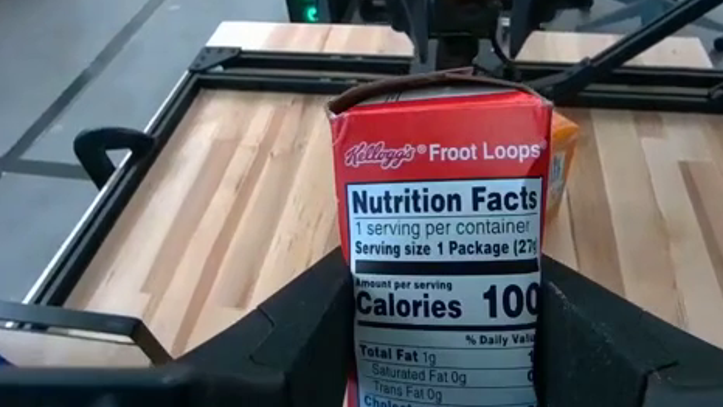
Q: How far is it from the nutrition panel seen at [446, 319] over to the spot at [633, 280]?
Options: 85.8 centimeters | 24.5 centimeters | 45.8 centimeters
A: 45.8 centimeters
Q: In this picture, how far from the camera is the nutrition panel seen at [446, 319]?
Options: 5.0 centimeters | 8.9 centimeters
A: 8.9 centimeters
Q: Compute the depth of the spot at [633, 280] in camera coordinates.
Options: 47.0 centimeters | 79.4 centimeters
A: 47.0 centimeters
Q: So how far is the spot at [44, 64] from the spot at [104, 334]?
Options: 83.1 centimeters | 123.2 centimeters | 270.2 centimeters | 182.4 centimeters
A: 270.2 centimeters
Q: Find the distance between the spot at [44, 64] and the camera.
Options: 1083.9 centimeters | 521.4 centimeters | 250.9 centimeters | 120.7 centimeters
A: 250.9 centimeters
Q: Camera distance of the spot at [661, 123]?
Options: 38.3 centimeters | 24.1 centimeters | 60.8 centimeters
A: 60.8 centimeters
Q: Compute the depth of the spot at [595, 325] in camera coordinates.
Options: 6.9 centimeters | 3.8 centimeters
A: 6.9 centimeters
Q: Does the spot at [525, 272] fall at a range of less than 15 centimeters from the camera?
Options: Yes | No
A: Yes
